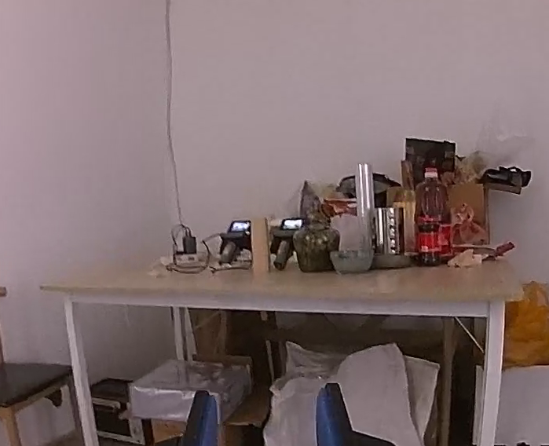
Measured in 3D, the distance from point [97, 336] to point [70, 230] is 0.50 meters.
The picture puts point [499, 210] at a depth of 1.95 meters.
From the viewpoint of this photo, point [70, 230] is 1.98 meters away.
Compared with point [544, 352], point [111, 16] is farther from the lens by 0.71 meters.
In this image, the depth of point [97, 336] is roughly 2.04 meters.
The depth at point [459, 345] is 1.63 meters.
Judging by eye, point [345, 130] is 2.25 meters from the camera.
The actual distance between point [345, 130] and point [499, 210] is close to 0.80 meters.
